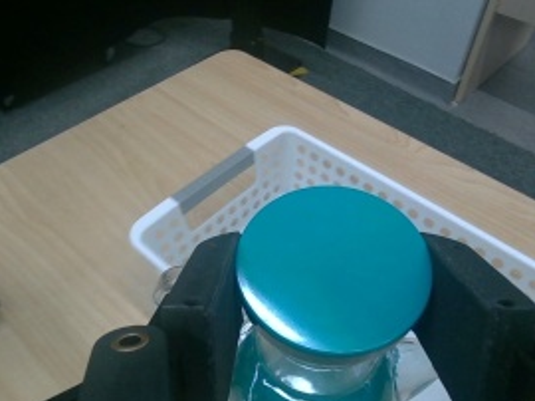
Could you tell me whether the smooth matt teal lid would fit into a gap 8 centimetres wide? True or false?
True.

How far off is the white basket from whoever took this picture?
The white basket sits about 39.7 centimetres away.

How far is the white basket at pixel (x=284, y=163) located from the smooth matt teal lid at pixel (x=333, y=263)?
Close to 32.0 centimetres.

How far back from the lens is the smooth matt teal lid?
The camera is 8.6 centimetres from the smooth matt teal lid.

